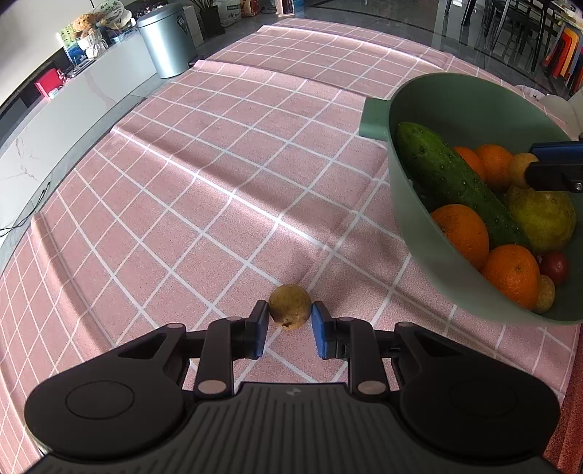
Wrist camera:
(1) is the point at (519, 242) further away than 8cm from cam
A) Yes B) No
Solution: A
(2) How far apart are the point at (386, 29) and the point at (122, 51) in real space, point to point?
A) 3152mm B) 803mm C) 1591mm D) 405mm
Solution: C
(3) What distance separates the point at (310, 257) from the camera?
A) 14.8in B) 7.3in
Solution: B
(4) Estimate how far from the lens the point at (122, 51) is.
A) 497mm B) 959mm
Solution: B
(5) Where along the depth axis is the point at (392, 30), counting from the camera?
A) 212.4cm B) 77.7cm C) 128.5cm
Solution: C
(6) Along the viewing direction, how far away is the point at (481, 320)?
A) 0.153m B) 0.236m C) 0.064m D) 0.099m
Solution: A
